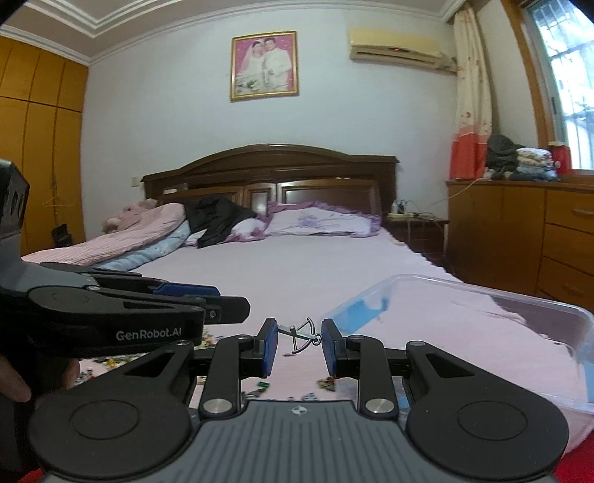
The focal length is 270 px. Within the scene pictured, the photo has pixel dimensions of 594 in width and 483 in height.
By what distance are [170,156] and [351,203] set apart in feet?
5.194

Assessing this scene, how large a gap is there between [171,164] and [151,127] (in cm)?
44.4

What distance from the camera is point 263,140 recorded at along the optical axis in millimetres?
2054

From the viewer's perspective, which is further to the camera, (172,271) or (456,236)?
(456,236)

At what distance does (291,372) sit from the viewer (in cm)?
37.9

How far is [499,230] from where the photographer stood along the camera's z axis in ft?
4.423

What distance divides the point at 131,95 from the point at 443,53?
293.1cm

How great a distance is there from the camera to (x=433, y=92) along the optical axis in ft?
6.091

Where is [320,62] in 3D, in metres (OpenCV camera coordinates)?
(0.164, -1.614, 1.866)

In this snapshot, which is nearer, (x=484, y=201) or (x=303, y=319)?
(x=303, y=319)

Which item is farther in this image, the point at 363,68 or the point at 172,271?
the point at 363,68

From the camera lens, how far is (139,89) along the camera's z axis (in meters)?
1.935

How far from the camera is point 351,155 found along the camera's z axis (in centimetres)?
204.0

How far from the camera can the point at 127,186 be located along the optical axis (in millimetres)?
2166

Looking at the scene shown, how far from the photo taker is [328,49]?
5.994 ft

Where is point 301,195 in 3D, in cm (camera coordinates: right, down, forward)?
(0.4, -46.7, 201.6)

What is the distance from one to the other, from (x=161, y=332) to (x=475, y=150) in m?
2.210

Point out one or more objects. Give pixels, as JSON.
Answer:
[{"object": "tiny grey toy crossbow", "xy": [302, 335]}]
